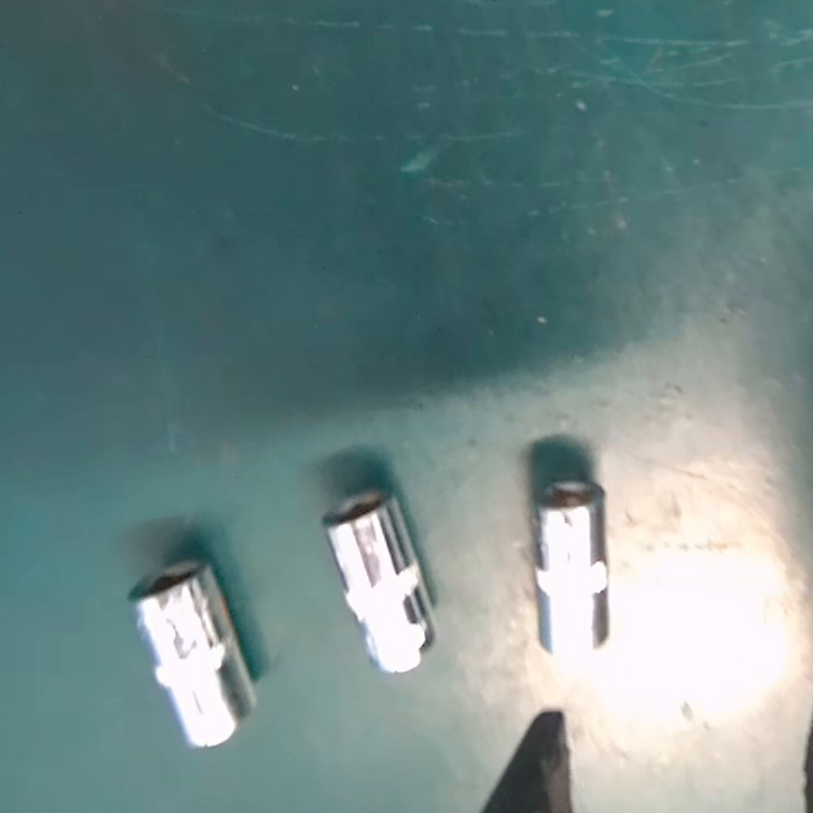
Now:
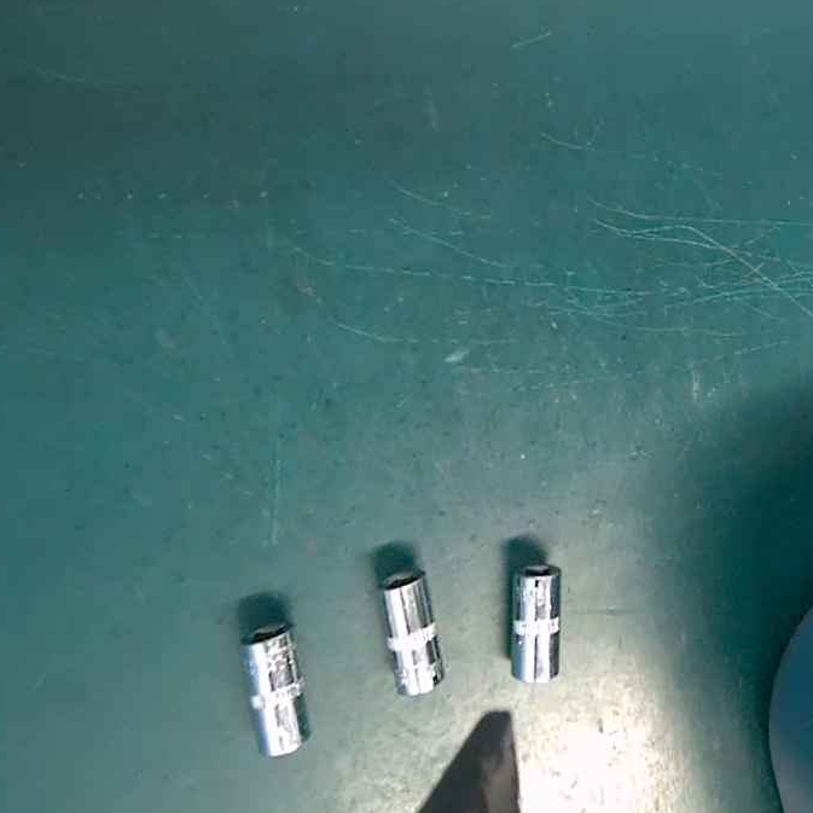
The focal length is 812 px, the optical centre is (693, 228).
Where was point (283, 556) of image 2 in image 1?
[188, 467]
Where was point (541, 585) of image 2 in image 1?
[576, 520]
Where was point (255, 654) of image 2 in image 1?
[149, 612]
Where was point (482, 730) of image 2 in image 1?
on the gripper
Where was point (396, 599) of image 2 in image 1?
[350, 539]
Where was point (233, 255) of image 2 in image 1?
[25, 4]
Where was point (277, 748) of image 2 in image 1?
[200, 736]
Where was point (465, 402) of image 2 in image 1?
[443, 236]
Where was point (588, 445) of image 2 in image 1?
[652, 299]
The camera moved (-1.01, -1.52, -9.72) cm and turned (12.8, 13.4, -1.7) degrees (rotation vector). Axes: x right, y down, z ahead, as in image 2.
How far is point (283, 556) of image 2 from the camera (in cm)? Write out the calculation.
In image 1: (188, 467)
Lens distortion: small, but non-square pixels can throw off triangulation
Estimated depth: about 19.3 cm
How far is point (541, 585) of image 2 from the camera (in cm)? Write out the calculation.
In image 1: (576, 520)
Lens distortion: small, but non-square pixels can throw off triangulation
Estimated depth: about 21.0 cm
